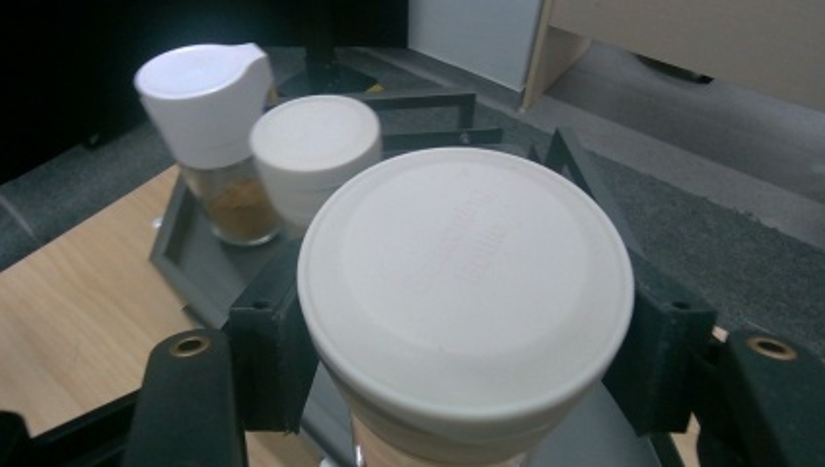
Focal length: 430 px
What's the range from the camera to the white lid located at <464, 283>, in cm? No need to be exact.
7 centimeters

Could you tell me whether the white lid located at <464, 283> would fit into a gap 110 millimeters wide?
Yes

